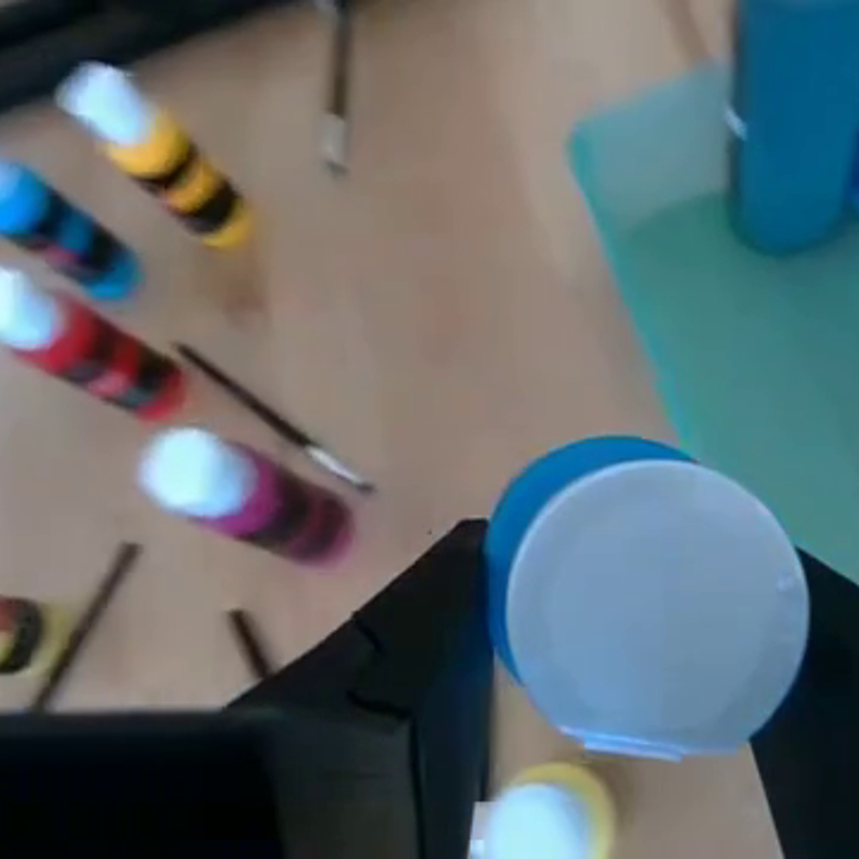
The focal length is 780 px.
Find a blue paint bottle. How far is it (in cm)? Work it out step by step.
Pixel: (3, 192)
Edge pixels: (13, 242), (50, 186)
Apparent size = sqrt((50 - 13)^2 + (242 - 186)^2) = 67 px
Actual size: about 3.1 cm
Depth = focal length * actual size / apparent size = 780 * 3.1 / 67 = 36.1 cm
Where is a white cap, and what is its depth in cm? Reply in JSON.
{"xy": [8, 309], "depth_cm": 29.7}
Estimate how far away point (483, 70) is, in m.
0.415
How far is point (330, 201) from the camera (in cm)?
40.7
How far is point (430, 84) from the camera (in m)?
0.419
